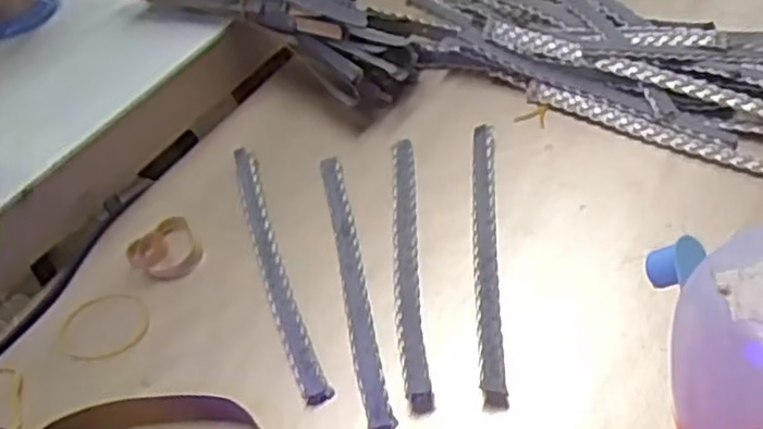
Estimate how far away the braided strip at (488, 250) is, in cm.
40.5
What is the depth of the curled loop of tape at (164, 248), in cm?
42.1
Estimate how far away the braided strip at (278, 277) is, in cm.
41.1
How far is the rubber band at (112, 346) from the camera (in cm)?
39.7
